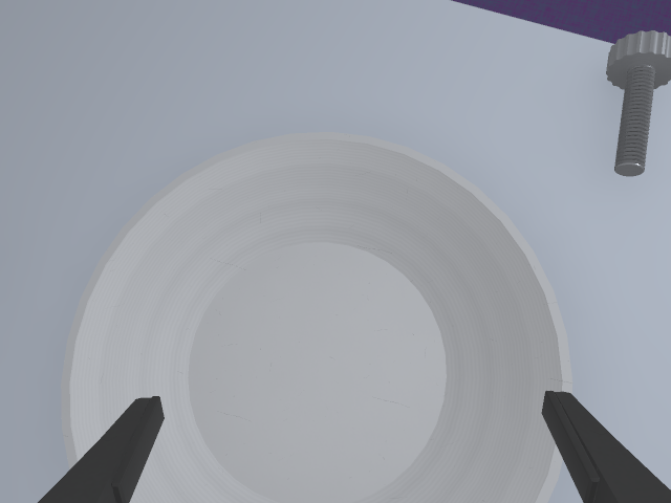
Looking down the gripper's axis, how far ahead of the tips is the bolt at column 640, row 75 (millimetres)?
124
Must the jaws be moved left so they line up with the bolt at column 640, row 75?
No
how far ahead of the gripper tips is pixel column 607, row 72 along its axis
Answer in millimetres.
134
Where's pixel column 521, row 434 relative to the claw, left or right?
right
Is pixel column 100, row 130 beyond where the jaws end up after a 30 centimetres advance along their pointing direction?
No
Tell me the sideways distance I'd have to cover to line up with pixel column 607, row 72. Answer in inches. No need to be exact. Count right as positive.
4
